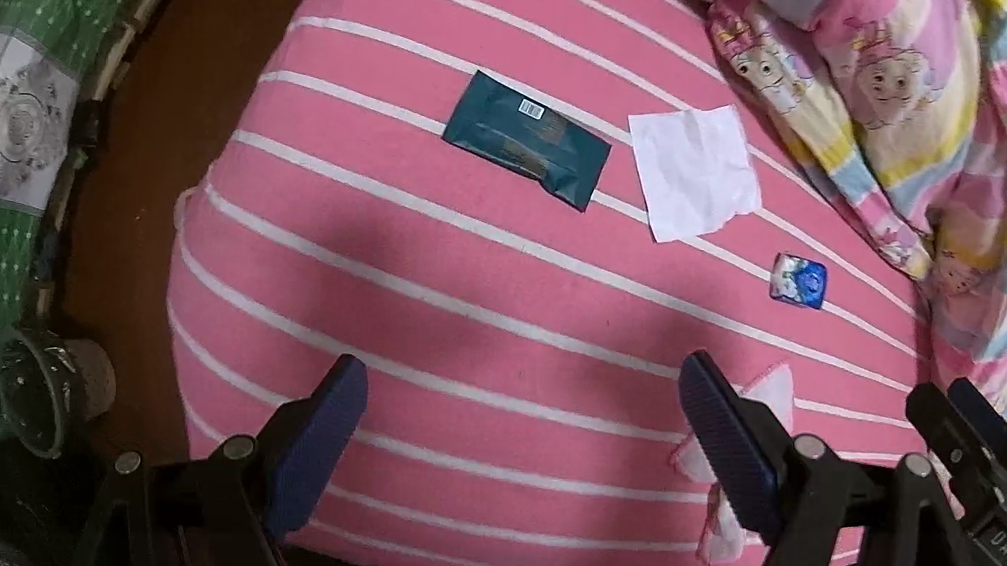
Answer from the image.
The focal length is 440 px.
please estimate depth for the dark green packet at column 496, row 124
A rough figure will do.
Answer: Depth: 36 centimeters.
